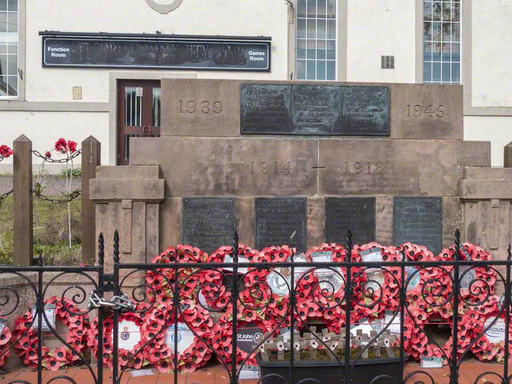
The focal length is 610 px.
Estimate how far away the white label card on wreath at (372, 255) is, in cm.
580.1
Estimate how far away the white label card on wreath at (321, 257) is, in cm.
553.9
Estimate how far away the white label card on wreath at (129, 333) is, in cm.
510.2
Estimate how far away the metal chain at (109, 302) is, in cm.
363.3
